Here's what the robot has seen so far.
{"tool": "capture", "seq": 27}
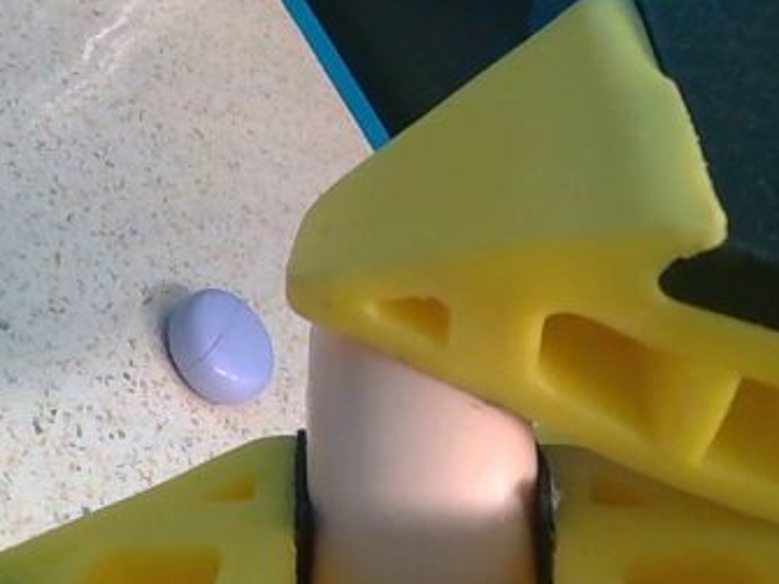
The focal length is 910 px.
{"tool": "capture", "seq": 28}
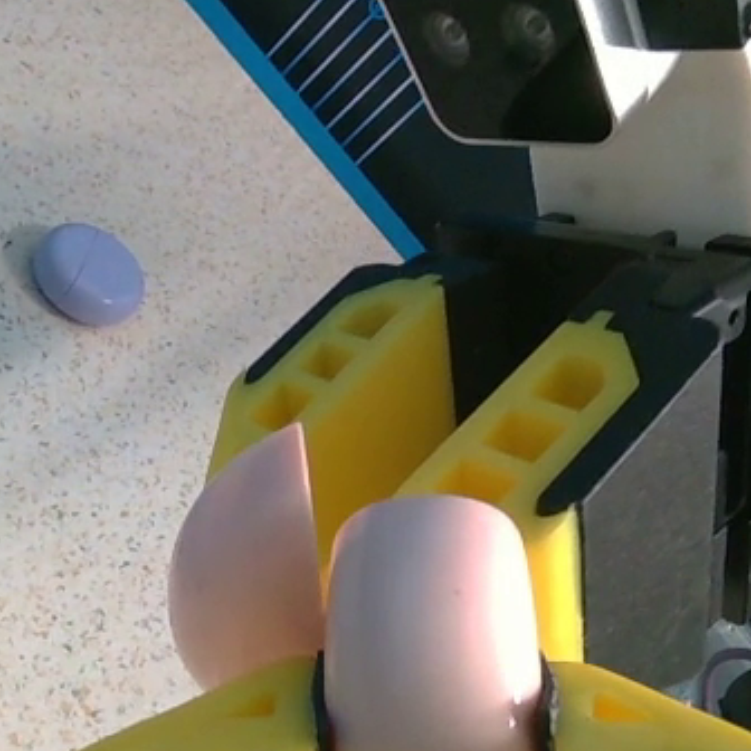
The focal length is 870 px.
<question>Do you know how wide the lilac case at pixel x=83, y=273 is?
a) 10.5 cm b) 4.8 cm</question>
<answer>b) 4.8 cm</answer>
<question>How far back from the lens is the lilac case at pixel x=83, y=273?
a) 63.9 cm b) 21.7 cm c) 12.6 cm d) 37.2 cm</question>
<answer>d) 37.2 cm</answer>
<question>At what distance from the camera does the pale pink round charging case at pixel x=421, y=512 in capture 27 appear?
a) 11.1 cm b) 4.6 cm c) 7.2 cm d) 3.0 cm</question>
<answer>c) 7.2 cm</answer>
